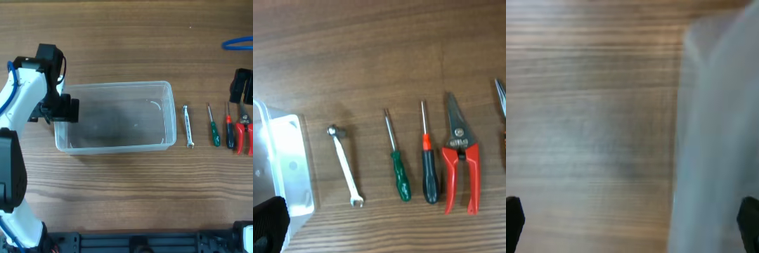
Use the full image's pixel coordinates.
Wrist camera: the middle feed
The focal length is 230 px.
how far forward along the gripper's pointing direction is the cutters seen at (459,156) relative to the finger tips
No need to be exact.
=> 20 cm
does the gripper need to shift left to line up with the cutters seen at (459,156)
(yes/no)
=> no
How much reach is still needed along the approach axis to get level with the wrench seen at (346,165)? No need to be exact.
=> 21 cm
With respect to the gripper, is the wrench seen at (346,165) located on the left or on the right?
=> left
